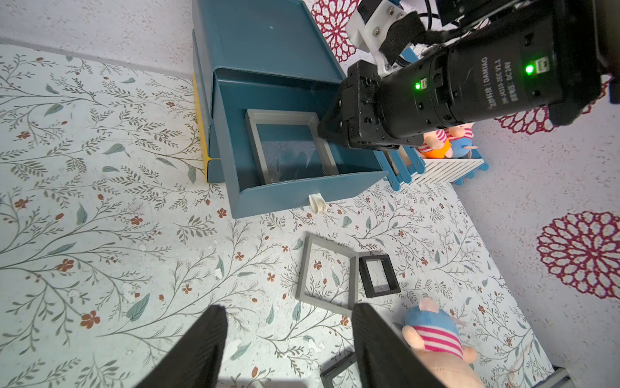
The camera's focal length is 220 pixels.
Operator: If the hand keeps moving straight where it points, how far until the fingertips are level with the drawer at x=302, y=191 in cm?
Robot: Looks like 14.0 cm.
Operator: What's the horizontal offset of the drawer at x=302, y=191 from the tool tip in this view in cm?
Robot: 0.8 cm right, approximately.
